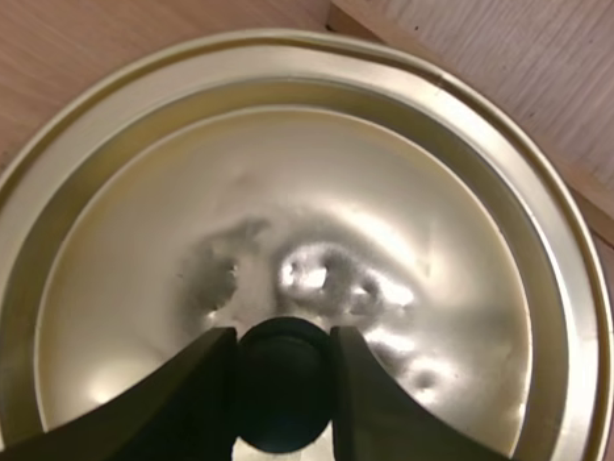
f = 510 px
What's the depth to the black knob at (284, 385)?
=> 0.113 m
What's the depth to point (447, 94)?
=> 0.128 m
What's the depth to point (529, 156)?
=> 0.129 m
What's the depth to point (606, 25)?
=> 0.199 m
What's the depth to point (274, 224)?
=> 0.141 m
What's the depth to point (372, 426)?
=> 0.070 m
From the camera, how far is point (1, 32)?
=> 0.204 m
